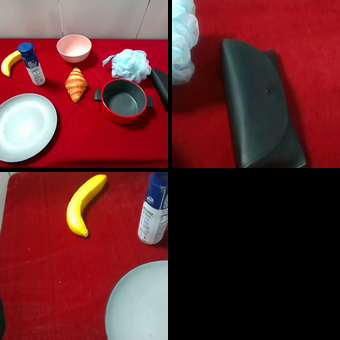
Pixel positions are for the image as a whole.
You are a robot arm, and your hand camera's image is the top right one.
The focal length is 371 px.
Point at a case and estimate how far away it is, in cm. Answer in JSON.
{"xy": [260, 107], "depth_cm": 39.5}
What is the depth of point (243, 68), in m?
0.426
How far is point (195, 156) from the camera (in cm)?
39.7
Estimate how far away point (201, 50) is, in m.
0.497
